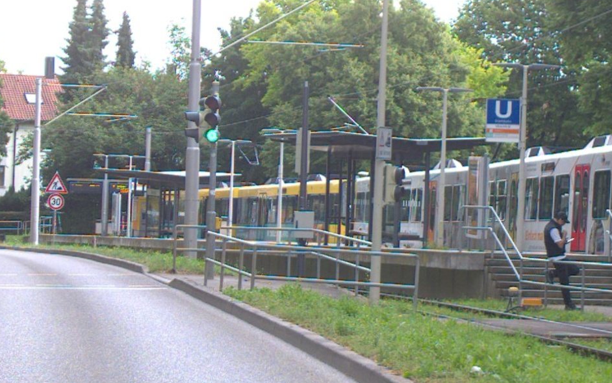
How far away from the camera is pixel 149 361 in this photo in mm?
19016

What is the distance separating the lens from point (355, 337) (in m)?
20.0

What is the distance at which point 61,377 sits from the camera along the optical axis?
1739 centimetres

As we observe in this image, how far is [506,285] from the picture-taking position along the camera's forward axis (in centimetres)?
4477

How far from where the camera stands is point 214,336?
22.5 meters

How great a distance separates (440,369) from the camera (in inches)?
627

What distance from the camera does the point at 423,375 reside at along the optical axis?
16.1m

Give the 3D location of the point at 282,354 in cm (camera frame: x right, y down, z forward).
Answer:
(-20, 145, 1997)

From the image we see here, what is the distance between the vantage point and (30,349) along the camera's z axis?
66.8 feet

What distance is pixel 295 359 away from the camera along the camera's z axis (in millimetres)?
19509
